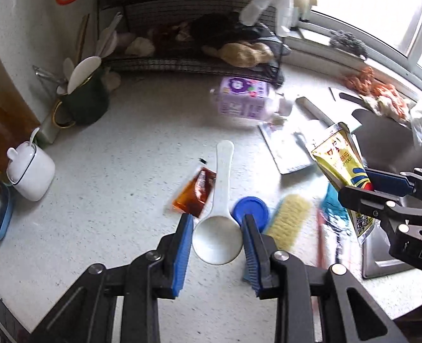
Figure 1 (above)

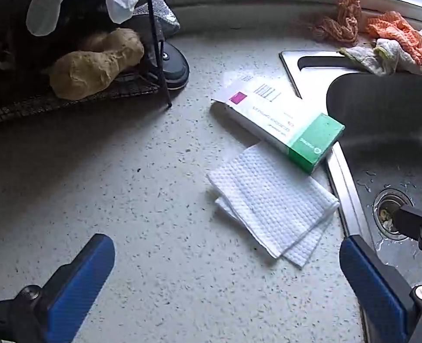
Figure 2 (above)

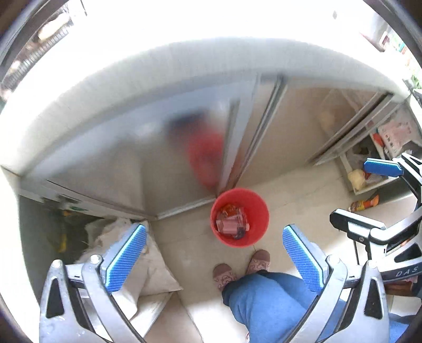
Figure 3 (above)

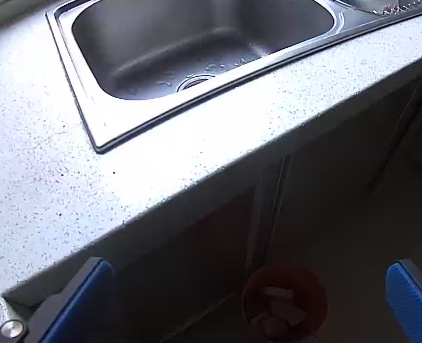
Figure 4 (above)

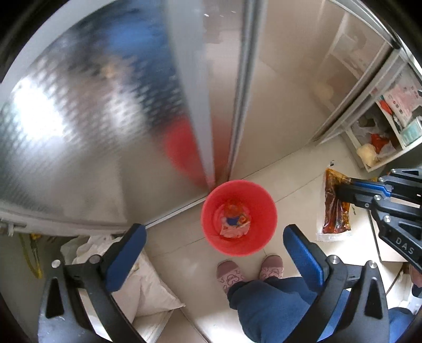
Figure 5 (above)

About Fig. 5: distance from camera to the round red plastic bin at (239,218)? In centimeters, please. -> 59.1 cm
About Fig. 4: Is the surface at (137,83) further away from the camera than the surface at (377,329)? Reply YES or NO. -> NO
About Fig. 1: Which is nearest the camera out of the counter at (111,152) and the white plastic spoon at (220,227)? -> The white plastic spoon
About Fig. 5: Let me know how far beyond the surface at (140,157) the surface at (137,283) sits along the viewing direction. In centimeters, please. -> 22.8 cm
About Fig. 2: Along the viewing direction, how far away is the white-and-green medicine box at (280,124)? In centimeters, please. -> 22.9 cm
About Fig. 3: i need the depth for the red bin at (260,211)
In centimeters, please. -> 58.1 cm
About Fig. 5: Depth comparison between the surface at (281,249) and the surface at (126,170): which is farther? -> The surface at (281,249)
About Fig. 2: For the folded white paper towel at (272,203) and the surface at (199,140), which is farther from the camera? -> The surface at (199,140)
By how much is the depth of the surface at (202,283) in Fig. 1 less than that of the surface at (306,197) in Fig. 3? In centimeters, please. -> 56.8 cm
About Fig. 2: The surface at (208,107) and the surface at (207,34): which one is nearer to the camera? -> The surface at (208,107)
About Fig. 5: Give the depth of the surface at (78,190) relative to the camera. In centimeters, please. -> 16.8 cm
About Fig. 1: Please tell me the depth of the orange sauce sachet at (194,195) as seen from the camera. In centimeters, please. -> 23.6 cm
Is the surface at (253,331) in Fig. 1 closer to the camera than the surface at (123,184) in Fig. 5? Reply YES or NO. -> YES
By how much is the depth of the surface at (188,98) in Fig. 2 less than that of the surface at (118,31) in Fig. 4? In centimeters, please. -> 29.9 cm
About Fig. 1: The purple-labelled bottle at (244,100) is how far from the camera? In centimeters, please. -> 26.7 cm
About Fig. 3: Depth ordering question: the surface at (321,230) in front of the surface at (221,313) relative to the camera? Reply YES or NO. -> NO
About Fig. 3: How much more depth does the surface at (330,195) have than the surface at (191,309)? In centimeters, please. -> 17.2 cm
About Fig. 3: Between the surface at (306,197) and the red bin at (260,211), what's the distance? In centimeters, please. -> 37.0 cm
